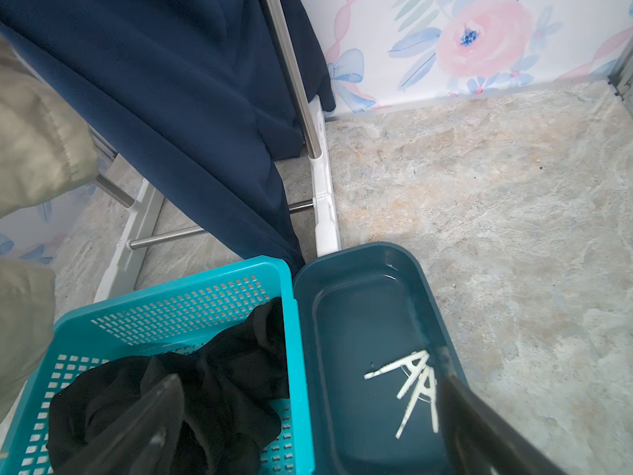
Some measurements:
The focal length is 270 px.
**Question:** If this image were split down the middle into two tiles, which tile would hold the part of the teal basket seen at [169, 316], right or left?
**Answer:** Left

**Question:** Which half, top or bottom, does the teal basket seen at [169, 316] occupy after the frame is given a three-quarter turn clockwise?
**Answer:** Bottom

